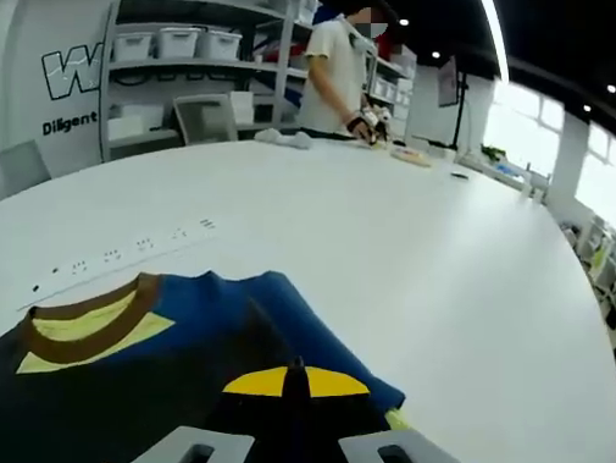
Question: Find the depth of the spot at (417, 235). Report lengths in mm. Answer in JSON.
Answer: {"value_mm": 346}

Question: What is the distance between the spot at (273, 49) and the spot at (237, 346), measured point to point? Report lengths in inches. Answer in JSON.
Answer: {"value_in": 120.3}

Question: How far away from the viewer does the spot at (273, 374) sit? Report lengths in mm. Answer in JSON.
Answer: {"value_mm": 89}

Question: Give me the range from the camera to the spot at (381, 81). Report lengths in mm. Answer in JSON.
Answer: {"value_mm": 3149}

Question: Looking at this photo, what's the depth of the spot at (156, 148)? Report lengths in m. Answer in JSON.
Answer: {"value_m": 1.917}

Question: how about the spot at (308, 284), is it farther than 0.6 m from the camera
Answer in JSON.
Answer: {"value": false}

